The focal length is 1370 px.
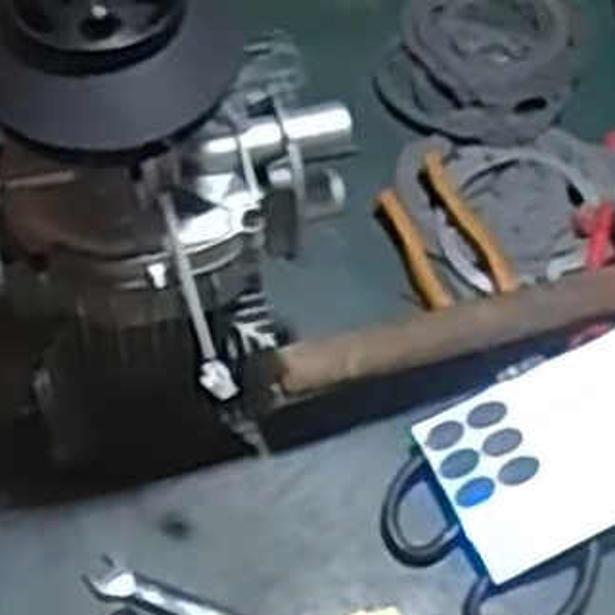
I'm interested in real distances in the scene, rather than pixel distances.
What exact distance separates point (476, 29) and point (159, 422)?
0.353 meters

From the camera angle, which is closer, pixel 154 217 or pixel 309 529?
pixel 154 217

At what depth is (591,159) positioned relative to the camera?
2.836ft

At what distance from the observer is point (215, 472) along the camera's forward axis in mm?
775

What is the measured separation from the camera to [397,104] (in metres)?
0.895

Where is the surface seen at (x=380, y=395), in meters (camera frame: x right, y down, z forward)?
(0.042, 0.050, 0.787)

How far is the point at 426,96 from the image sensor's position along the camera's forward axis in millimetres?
894

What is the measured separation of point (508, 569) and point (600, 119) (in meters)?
0.310

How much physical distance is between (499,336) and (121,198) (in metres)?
0.263

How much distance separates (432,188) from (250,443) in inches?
7.91

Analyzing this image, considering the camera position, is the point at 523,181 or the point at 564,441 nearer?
the point at 564,441

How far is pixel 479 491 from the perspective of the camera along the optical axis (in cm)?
74.7

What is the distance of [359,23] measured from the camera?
929 mm

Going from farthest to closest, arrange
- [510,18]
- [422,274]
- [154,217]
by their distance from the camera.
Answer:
1. [510,18]
2. [422,274]
3. [154,217]

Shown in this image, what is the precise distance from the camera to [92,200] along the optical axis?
59.4cm

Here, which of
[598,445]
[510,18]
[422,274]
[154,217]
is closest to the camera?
[154,217]

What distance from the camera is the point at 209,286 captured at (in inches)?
23.63

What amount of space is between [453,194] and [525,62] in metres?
0.116

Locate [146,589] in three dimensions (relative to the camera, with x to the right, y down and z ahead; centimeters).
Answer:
(-8.6, 15.0, 73.2)

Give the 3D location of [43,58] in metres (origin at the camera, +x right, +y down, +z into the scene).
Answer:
(-0.098, -0.092, 0.498)

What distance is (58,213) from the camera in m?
0.595

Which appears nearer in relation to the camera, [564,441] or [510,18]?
[564,441]

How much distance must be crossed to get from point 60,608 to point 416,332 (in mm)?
240
